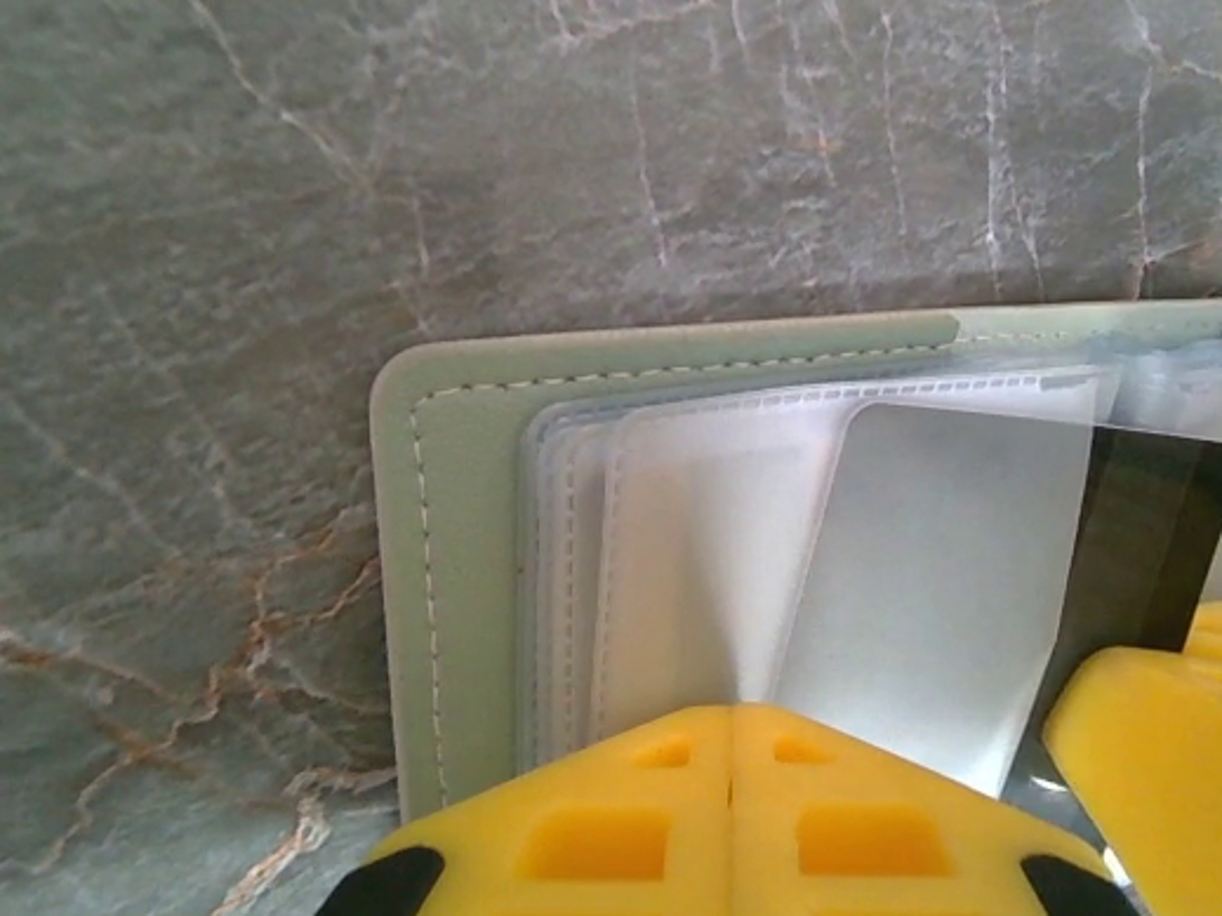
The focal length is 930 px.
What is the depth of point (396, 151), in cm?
6.8
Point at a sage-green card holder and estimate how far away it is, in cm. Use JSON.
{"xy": [457, 549], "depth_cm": 8.2}
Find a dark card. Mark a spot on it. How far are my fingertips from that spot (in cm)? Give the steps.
Where the fingertips would meet: pixel (727, 750), depth ≈ 9.4 cm
Dark card: pixel (1152, 549), depth ≈ 10.9 cm
Ahead = object depth − fingertip depth = 10.9 − 9.4 = 1.5 cm
Right of the fingertips ≈ 5.0 cm
Down from the fingertips ≈ -1.8 cm
Total distance = √(ahead² + right² + down²) = √(1.5² + 5.0² + (-1.8)²) = 5.5 cm
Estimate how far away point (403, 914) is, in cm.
5.6
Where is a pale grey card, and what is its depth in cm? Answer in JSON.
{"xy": [928, 573], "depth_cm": 10.3}
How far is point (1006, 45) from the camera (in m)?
0.089
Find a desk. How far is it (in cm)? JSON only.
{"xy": [683, 76], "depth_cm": 7.6}
